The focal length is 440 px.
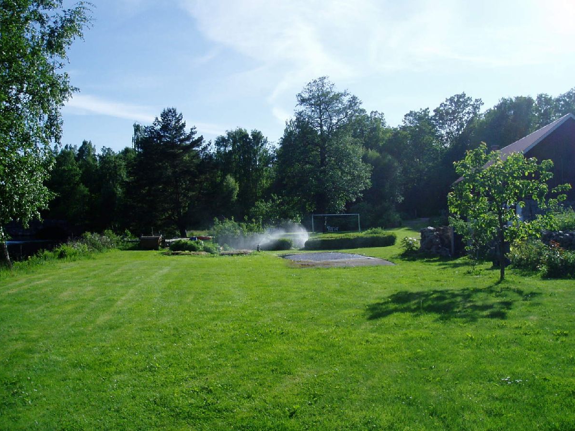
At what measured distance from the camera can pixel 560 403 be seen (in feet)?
14.5

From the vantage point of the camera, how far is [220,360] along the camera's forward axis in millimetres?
5885

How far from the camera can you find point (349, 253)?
23.2 m

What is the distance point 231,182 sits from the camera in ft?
186

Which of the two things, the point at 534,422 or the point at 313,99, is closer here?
the point at 534,422

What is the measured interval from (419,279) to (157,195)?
38558 millimetres

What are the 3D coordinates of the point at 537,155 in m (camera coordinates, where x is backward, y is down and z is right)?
(-26.49, -3.57, 14.82)

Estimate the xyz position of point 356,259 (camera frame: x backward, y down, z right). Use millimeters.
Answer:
(-19440, 1916, 3004)

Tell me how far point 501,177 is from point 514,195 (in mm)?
617

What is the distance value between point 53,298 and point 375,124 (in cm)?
6571

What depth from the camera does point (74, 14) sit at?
1663 cm

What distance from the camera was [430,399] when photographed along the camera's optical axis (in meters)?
4.63

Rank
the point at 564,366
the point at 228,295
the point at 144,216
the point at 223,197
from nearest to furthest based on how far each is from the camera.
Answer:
1. the point at 564,366
2. the point at 228,295
3. the point at 144,216
4. the point at 223,197

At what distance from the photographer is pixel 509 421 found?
13.7 ft

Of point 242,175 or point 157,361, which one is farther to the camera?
point 242,175

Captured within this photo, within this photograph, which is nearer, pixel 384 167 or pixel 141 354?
pixel 141 354

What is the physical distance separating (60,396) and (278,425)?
2589 millimetres

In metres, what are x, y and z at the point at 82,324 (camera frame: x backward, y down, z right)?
(-7.82, 1.94, -3.64)

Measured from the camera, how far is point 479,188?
11421 millimetres

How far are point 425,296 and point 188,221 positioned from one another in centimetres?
4257

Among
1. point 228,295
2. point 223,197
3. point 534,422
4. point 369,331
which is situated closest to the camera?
point 534,422

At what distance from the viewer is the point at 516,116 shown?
60529 millimetres

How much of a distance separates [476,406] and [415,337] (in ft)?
7.35
